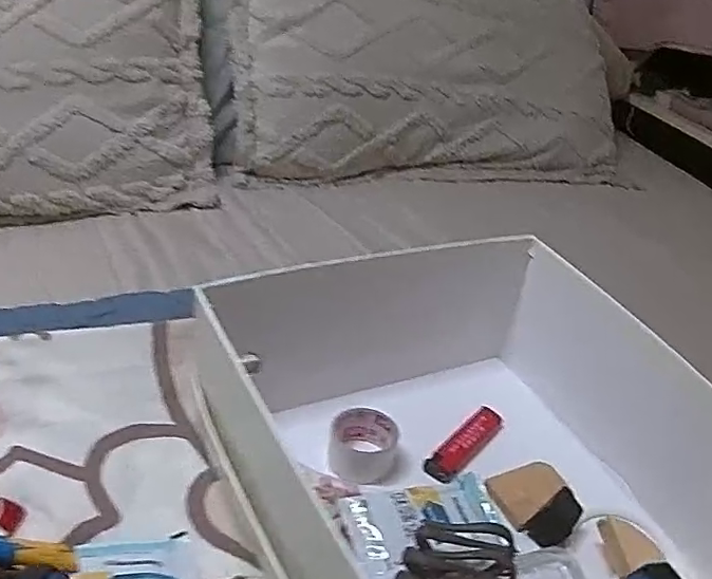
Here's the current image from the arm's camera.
Prompt: What's the 3D distance the white box seen at <667, 379> to the spot at <127, 107>? Round it.
Response: 61 centimeters

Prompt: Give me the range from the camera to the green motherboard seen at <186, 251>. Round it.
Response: Not in this picture

